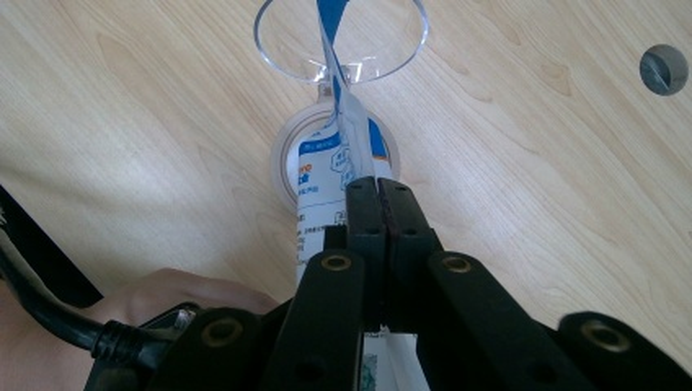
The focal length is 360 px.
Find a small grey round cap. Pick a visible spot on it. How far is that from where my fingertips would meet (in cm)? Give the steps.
Where the fingertips would meet: at (373, 216), depth: about 11.2 cm
Small grey round cap: at (663, 69), depth: about 33.5 cm
Ahead = object depth - fingertip depth = 33.5 - 11.2 = 22.3 cm
Right of the fingertips: about 29.3 cm
Down from the fingertips: about -12.7 cm
Distance = sqrt(ahead^2 + right^2 + down^2) = sqrt(22.3^2 + 29.3^2 + (-12.7)^2) = 38.9 cm
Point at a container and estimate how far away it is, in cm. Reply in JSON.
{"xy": [286, 160], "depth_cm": 30.5}
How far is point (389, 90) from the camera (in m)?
0.314
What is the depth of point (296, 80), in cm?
30.8
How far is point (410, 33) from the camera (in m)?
0.318
